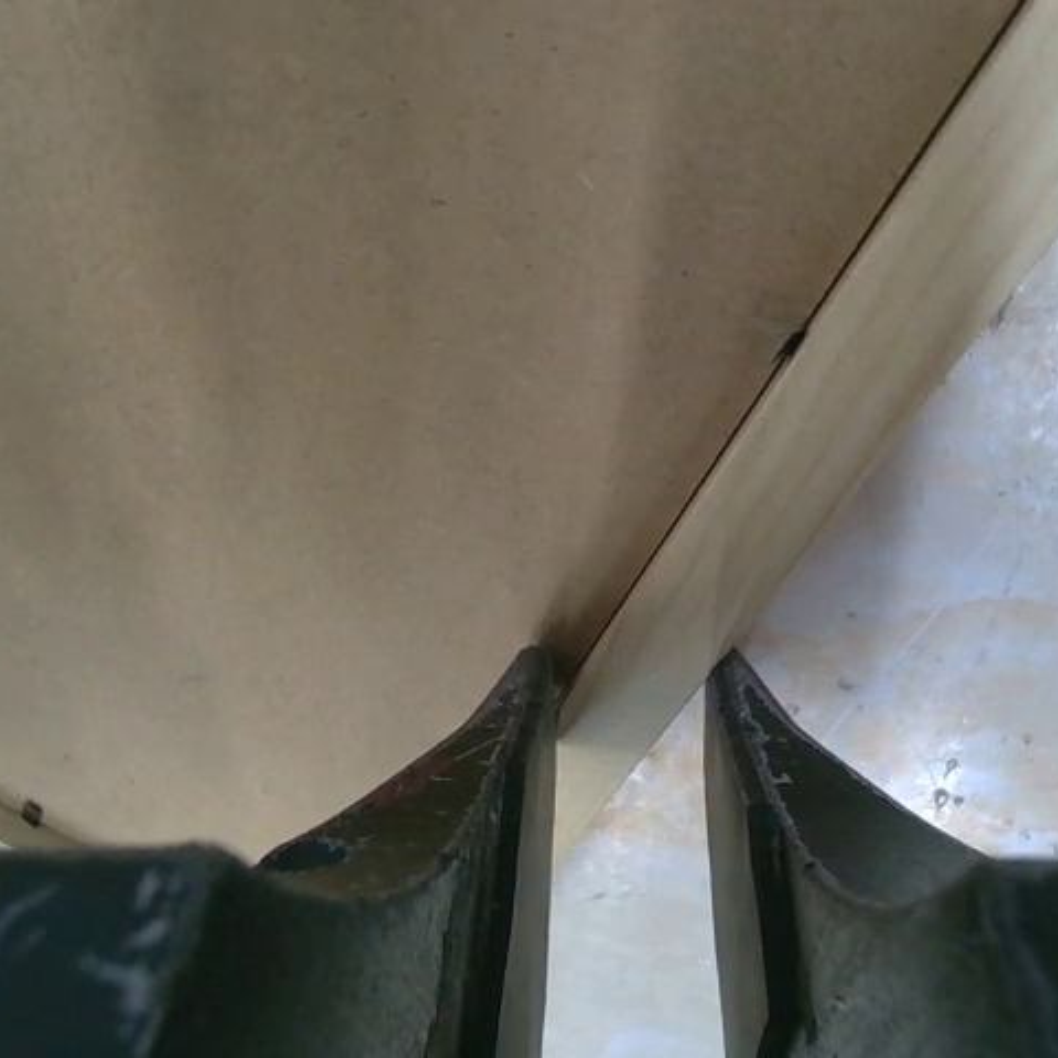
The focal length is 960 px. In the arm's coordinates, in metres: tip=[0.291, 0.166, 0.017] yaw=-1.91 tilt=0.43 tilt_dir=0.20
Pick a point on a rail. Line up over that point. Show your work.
Rail: pixel (895, 307)
Spot straight below the gripper: (638, 666)
Offset right in the image ~ 0.032 m
Offset up in the image ~ 0.060 m
Image right, in the arm's axes = (cos(yaw), sin(yaw)) = (cos(-1.91), sin(-1.91)) = (-0.333, -0.943)
Image up, in the arm's axes = (-sin(yaw), cos(yaw)) = (0.943, -0.333)
Move = offset right * image right + offset up * image up = 0.032 * (-0.333, -0.943) + 0.060 * (0.943, -0.333) = (0.046, -0.050) m
New position = tip + move = (0.291, 0.166) + (0.046, -0.050) = (0.337, 0.116) m
Length of the move = sqrt(0.046**2 + (-0.050)**2) = 0.068 m
Lined up before the move (within 0.02 m)? 0.068 >= 0.02, so no
